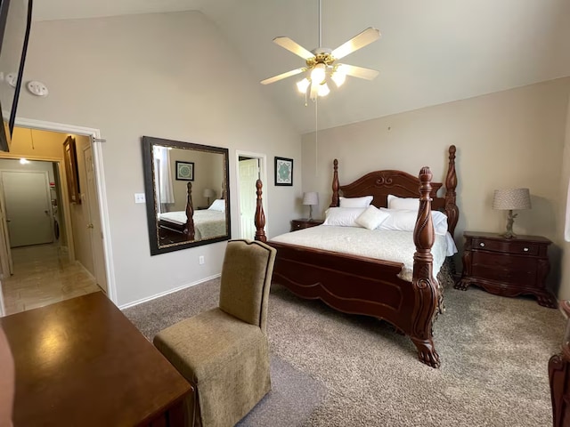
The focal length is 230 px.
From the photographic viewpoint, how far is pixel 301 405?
1.48 meters

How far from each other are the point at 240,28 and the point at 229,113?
109 cm

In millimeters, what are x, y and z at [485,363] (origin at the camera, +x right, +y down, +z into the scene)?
(1528, 1142, 1785)

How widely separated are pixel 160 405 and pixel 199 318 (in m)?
0.93

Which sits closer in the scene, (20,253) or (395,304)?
(395,304)

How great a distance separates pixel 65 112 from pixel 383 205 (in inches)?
163

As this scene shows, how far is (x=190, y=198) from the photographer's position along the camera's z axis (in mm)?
3336

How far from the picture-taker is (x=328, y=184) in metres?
4.73

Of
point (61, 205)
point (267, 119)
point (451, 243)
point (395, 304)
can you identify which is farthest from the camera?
point (61, 205)

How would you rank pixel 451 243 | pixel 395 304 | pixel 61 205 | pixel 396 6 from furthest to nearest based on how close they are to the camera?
pixel 61 205
pixel 451 243
pixel 396 6
pixel 395 304

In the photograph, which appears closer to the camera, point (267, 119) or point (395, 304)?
point (395, 304)

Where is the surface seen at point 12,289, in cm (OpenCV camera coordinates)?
(-379, 106, 326)

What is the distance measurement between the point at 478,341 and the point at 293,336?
1614 mm

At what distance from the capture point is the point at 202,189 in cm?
345

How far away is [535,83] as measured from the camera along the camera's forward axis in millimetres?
2768

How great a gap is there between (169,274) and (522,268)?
4257mm

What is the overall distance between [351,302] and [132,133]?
2.98 meters

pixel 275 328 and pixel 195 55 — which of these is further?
pixel 195 55

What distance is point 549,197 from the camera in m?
2.78

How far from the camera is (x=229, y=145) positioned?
3652 mm

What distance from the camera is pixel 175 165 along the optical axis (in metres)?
3.10

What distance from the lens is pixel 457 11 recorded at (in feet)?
7.60

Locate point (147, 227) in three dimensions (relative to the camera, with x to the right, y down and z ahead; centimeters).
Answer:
(-167, 17, 285)
